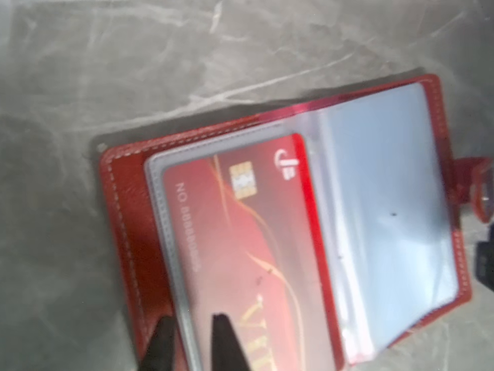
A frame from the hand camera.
State whether the red card @ 244,254 lies to the right or left of the card holder @ 130,213 as seen in the image.

Right

In the camera frame, which vertical direction should the end effector take to move toward the card holder @ 130,213: up or down?

Up

